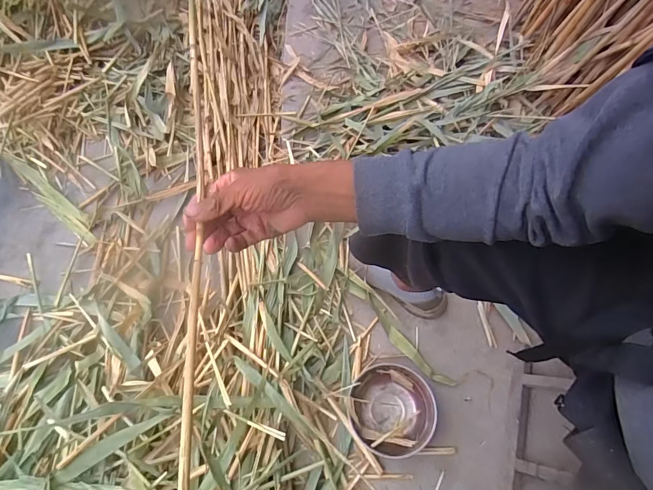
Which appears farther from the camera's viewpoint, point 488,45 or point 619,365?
point 488,45

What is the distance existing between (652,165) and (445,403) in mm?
662

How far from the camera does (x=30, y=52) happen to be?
1115mm

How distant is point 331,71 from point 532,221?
0.947m

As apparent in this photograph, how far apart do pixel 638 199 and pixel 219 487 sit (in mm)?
670

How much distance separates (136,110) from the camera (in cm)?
113.4

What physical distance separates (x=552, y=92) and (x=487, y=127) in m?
0.180

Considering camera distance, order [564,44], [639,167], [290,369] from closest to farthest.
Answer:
[639,167], [290,369], [564,44]

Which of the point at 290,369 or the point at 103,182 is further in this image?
the point at 103,182

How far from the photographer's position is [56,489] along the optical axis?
63.0 centimetres

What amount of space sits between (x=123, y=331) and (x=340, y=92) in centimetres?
83.4

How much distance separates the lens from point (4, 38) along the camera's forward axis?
1100 millimetres

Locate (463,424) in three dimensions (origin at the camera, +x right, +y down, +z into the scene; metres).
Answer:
(0.270, 0.356, 0.803)

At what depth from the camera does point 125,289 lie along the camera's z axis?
2.964 feet

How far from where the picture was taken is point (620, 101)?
0.284 metres

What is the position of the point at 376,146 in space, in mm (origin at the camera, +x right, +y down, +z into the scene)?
(122, -244, 997)

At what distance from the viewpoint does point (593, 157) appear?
31.2 cm

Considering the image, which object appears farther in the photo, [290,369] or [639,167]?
[290,369]

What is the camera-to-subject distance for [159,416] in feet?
2.272

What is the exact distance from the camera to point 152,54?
3.897ft

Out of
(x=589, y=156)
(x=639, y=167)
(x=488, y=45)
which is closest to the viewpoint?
(x=639, y=167)

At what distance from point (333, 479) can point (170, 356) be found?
16.55 inches

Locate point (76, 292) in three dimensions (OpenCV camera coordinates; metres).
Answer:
(-0.604, 0.114, 0.935)
